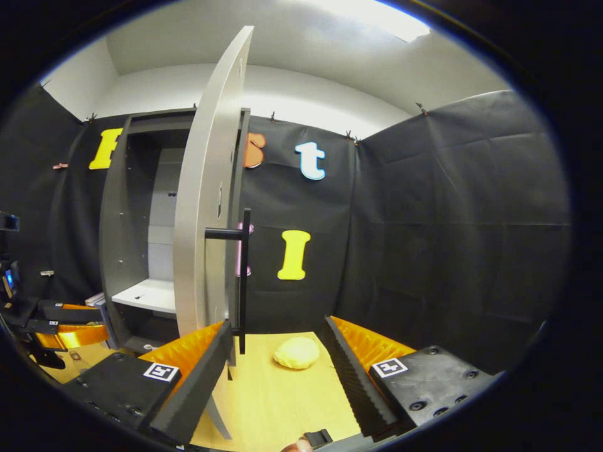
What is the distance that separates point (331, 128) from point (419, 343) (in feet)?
4.871

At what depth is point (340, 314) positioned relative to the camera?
1124mm

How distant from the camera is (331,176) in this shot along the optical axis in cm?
113.2

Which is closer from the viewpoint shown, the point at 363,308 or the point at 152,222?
the point at 152,222

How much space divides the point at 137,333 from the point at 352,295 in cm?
107.4

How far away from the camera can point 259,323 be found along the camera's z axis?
3.181ft

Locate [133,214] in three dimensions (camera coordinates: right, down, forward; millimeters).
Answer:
(-538, -48, 486)

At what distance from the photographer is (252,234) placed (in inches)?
37.49

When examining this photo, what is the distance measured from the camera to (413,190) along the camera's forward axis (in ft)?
2.700

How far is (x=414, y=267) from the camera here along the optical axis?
30.39 inches

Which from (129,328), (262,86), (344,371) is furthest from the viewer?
(262,86)

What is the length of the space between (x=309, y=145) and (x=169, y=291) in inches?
42.11

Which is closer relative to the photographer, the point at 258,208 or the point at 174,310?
the point at 174,310

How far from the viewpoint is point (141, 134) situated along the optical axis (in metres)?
0.417

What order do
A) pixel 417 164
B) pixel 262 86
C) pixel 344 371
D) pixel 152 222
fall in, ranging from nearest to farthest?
pixel 344 371 < pixel 152 222 < pixel 417 164 < pixel 262 86

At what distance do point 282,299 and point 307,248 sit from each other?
34.2 centimetres

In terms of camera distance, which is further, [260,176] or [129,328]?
[260,176]

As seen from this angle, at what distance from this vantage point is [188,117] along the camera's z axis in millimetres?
456

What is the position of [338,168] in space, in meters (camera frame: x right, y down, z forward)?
(0.228, -0.388, 1.154)

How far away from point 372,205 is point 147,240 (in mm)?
1085

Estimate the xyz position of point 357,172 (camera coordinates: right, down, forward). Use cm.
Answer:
(35.4, -37.6, 118.8)

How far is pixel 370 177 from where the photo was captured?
1.087m

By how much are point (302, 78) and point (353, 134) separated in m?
0.722
